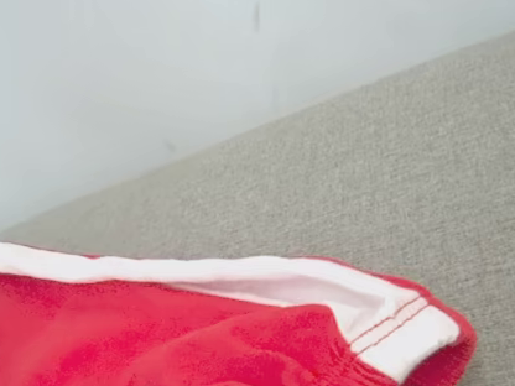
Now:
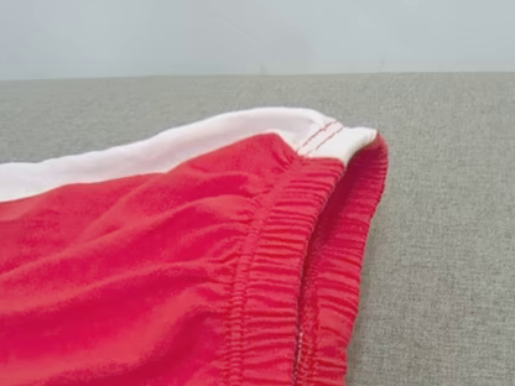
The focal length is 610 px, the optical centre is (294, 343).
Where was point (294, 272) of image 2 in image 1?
out of view
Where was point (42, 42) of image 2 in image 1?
out of view
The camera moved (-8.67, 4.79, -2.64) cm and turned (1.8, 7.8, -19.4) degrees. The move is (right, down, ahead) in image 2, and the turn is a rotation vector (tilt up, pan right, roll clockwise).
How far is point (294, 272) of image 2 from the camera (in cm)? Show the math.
In image 1: out of view, so can't triangulate
Estimated depth ≈ 15.9 cm
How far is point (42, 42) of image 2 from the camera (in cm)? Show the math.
In image 1: out of view, so can't triangulate
Estimated depth ≈ 54.7 cm
